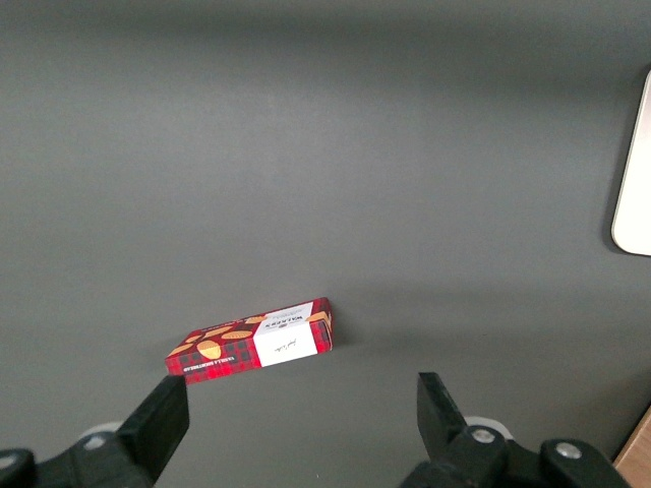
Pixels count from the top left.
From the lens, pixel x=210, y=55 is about 52cm away.
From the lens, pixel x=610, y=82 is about 51cm away.
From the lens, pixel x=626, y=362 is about 57cm away.
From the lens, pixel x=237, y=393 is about 59cm away.
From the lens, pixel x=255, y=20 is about 51cm away.
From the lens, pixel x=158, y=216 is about 55cm away.
